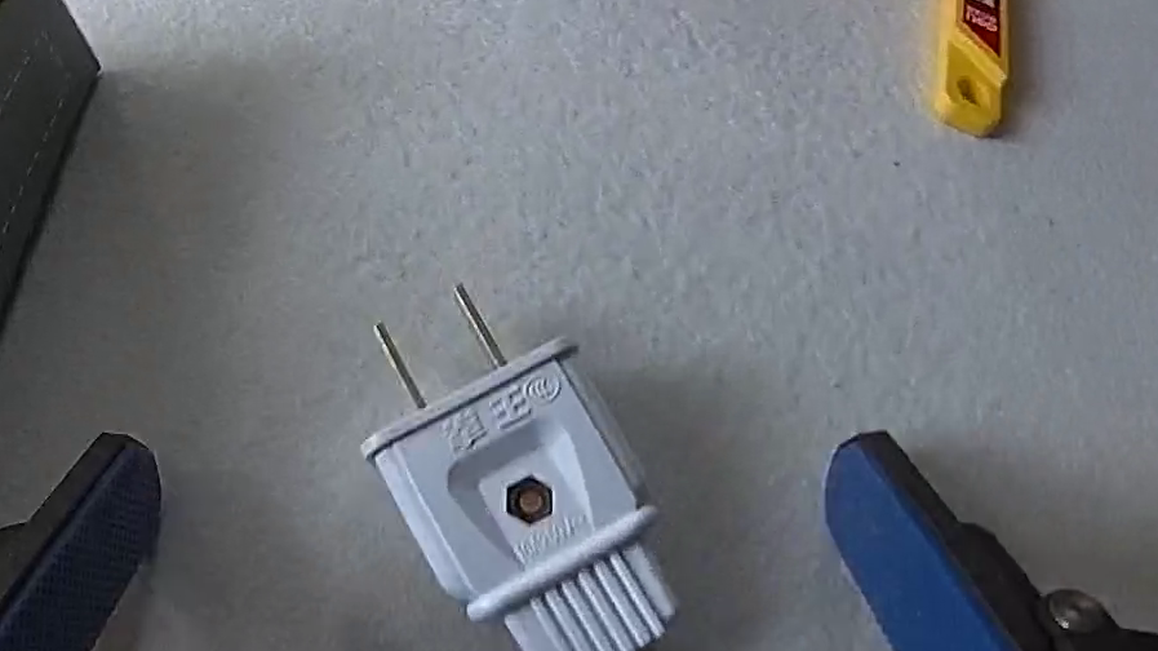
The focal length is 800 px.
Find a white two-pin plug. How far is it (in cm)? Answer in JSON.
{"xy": [513, 478], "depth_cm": 9.9}
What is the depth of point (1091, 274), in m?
0.126
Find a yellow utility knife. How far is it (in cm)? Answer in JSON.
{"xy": [972, 65], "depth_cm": 14.5}
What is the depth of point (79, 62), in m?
0.141
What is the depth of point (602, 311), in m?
0.125
